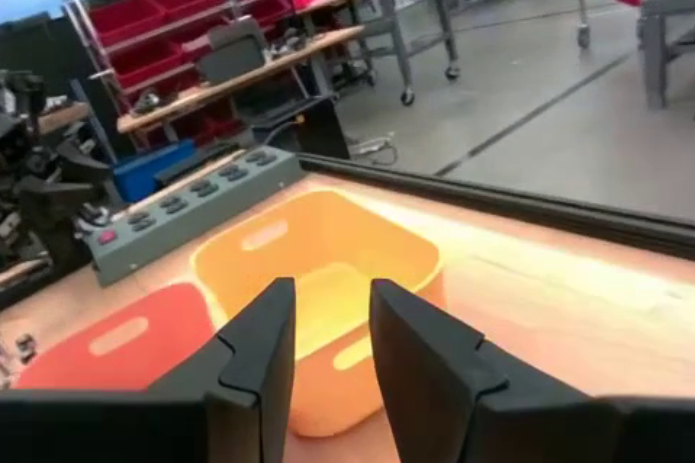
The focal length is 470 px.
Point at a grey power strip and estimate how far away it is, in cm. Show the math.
Location: (195, 208)
Edges: (93, 263), (292, 155)
Apparent span = √((292 - 93)² + (263 - 155)²) = 226 px
Actual span ≈ 30.9 cm
Depth = focal length · actual span / apparent span = 470 · 30.9 / 226 = 64.3 cm
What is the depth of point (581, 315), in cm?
31.0
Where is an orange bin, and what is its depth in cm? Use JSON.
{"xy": [318, 240], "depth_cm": 44.4}
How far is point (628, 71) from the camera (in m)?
2.710
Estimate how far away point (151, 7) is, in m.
3.392
